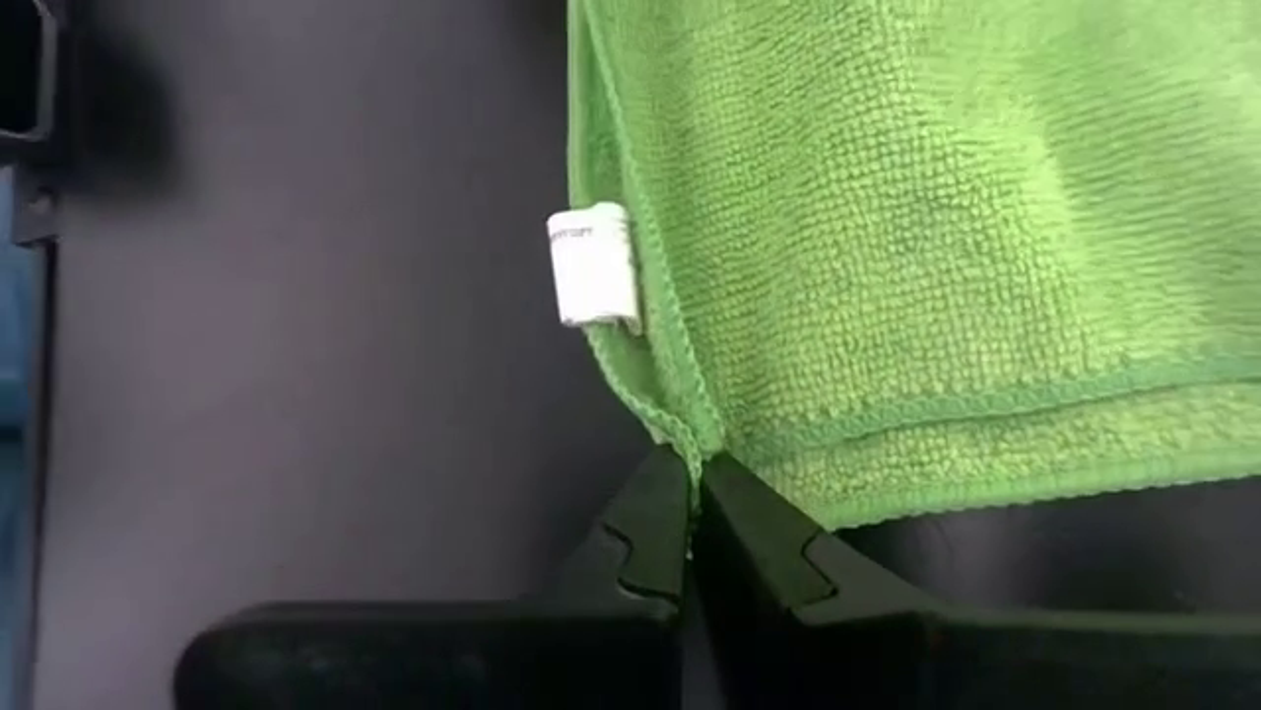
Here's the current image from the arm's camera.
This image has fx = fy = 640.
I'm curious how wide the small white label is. 1.5 centimetres.
